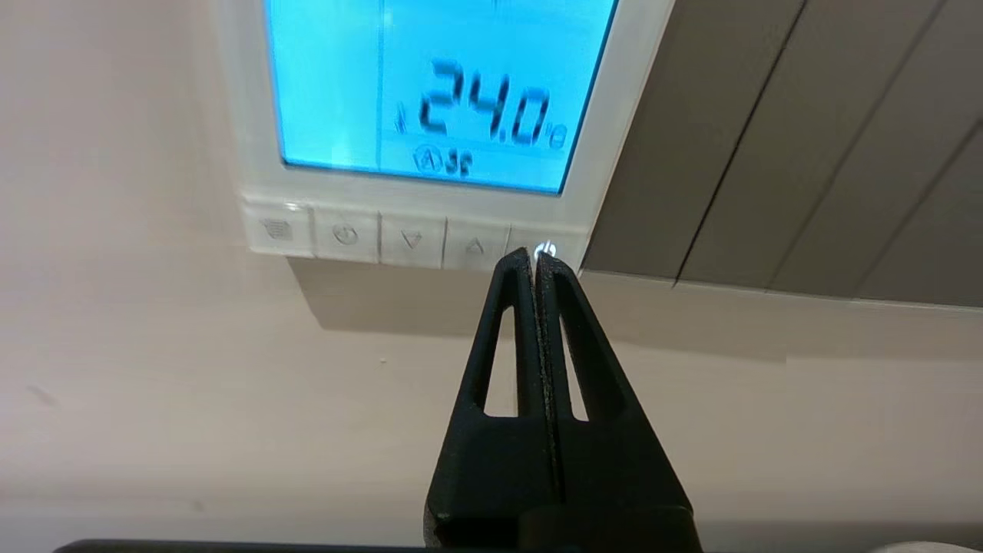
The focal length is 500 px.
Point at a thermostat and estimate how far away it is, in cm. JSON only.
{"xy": [431, 112], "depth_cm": 10.7}
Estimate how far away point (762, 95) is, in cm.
11.3
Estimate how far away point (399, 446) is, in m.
0.215
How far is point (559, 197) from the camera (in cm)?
12.2
